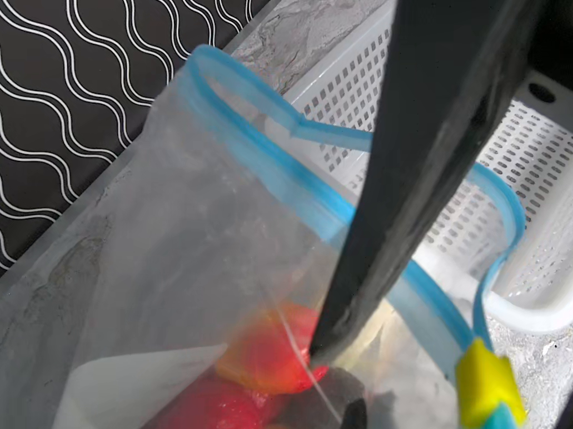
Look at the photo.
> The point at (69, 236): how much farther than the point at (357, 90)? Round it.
8 centimetres
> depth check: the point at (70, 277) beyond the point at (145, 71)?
no
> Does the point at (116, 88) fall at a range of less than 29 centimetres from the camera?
no
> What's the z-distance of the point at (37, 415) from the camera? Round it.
36 centimetres
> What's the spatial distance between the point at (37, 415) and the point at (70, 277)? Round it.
11 centimetres
